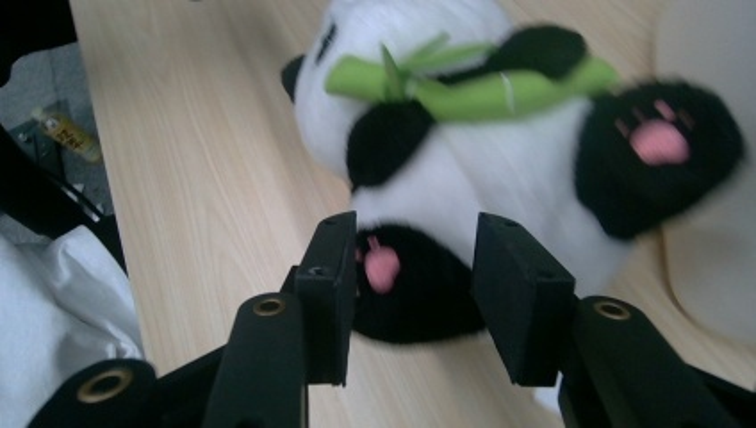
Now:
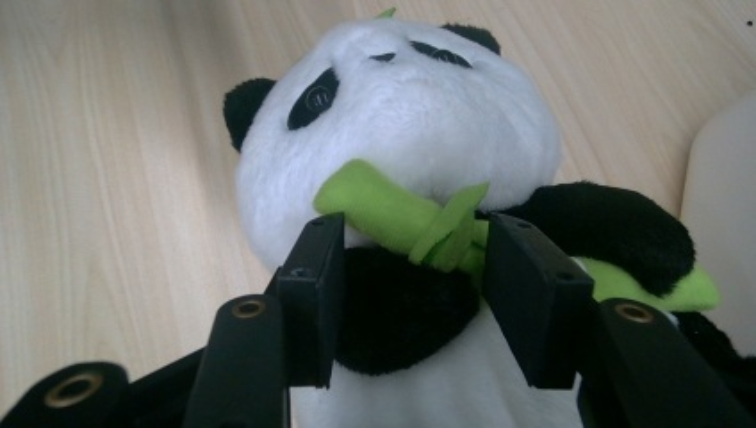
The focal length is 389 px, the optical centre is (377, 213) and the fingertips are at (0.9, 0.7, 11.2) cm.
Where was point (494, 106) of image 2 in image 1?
out of view
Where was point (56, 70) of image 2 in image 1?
[166, 88]
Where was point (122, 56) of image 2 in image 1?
[207, 69]
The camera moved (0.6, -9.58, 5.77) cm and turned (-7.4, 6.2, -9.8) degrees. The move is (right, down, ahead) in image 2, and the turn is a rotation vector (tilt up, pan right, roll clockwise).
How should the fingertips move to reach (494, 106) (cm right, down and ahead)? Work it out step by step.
Same point in image 1: out of view, so can't triangulate
Depth by eye ≈ 11.4 cm
Right of the camera = (x - centre x) × depth / focal length = (494 - 377) × 11.4 / 389 = 3.4 cm
Down from the camera = (y - centre y) × depth / focal length = (106 - 213) × 11.4 / 389 = -3.1 cm
Offset = (right, down, depth) - fingertips = (3.4, -3.1, 11.4) - (0.9, 0.7, 11.2) = (2.5, -3.8, 0.2) cm
Between the fingers? no
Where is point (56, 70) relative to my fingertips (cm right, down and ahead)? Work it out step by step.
Same point in image 1: (166, 88)
Lens distortion: small
Without the rotation = (166, 88) rotated by (7.4, -6.2, 9.8) degrees = (126, -24)
Shift in y = -24 - 70 = -94 px
Pixels from centre = -24 - 213 = -237 px
Depth = (focal length × move down - pixels from centre × move ahead) / shift = (389 × (-9.58) - (-237) × 5.77) / (-94) = (-3726.62 - (-1367.49)) / (-94) = -2359.13 / (-94) = 25.1 cm
Right of the camera ≈ -21.0 cm
Down from the camera ≈ -9.4 cm
Offset = (right, down, depth) - fingertips = (-21.0, -9.4, 25.1) - (0.9, 0.7, 11.2) = (-21.9, -10.1, 13.9) cm
Between the fingers? no
